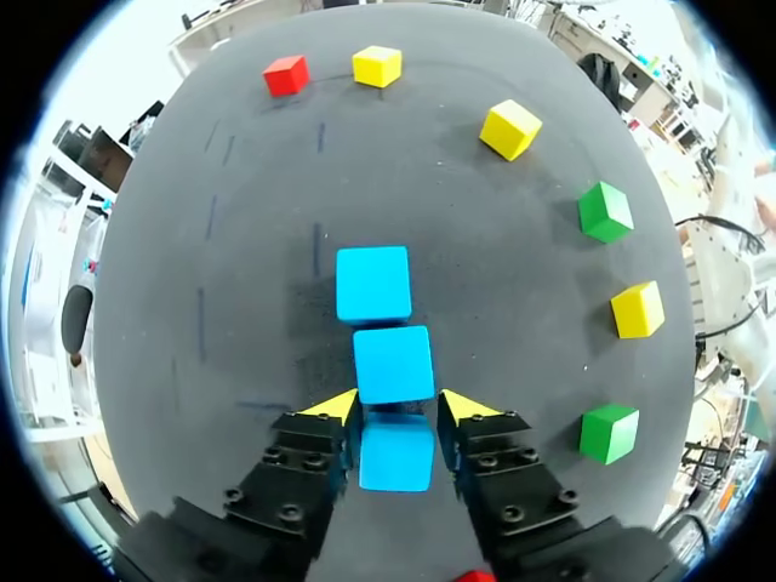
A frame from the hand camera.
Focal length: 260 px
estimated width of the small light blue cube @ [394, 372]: 2.9 centimetres.
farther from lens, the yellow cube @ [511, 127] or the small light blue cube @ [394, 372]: The yellow cube.
